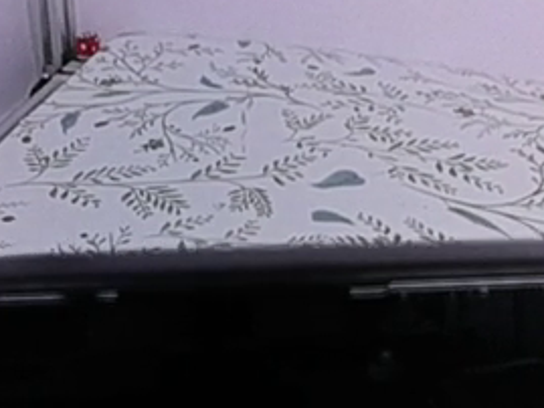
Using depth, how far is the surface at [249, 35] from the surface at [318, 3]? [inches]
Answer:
3 inches
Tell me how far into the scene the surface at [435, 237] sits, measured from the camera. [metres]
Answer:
0.35 metres
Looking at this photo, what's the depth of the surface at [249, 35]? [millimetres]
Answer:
581 millimetres
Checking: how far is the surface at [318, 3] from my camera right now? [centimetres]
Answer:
55 centimetres
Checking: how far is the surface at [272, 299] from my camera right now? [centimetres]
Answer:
5 centimetres
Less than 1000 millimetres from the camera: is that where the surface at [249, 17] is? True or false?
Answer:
True
